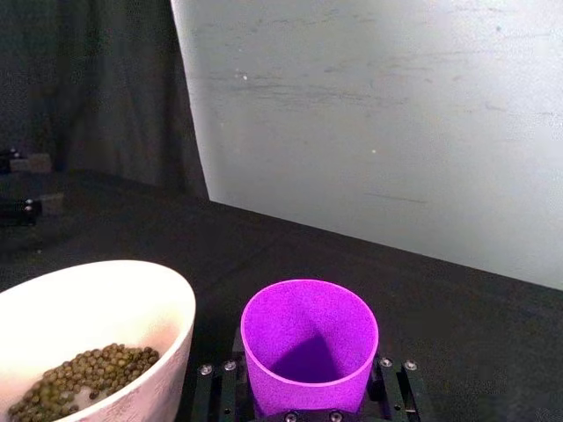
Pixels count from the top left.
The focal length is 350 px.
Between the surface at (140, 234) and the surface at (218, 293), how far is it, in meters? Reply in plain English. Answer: A string stretched from the surface at (218, 293) to the surface at (140, 234) would measure 0.188 meters.
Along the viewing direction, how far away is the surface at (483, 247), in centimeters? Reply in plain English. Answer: Seen from the camera, the surface at (483, 247) lies at a depth of 62.8 centimeters.
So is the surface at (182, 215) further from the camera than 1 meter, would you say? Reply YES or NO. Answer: NO
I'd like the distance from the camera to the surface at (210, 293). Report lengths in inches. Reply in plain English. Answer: Measured from the camera, the surface at (210, 293) is 13.5 inches away.
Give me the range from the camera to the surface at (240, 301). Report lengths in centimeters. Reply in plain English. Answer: The z-distance from the camera to the surface at (240, 301) is 32.9 centimeters.
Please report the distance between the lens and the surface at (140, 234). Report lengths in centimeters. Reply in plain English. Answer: The camera sees the surface at (140, 234) at a depth of 46.8 centimeters.
